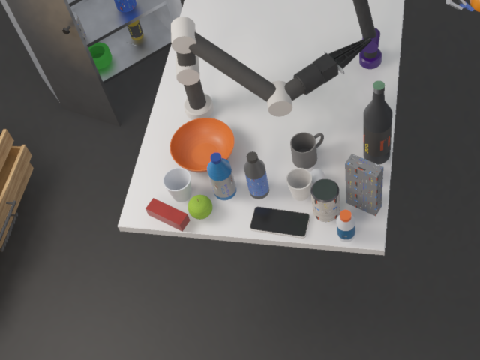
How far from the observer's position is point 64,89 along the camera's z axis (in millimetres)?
3027

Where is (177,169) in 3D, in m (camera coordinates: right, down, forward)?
(-0.176, -0.028, 2.086)

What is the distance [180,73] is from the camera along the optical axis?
82.31 inches

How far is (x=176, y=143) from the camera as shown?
2.184 m

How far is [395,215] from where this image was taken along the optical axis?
268.2cm

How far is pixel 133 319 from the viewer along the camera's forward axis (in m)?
2.597

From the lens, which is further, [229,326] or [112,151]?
[112,151]

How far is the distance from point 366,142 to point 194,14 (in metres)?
0.836

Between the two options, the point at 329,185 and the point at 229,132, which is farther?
the point at 229,132

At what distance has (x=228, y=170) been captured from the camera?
2.002 metres

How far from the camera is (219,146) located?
7.199ft

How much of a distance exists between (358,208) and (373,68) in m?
0.499

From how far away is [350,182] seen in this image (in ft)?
6.349

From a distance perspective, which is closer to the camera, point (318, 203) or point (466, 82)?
point (318, 203)

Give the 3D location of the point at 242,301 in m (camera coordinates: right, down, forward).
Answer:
(0.009, 0.423, 2.579)

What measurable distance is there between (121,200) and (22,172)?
1.253 feet

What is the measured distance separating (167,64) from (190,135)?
32.4 cm

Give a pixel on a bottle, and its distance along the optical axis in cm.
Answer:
[377, 127], 194.6 cm
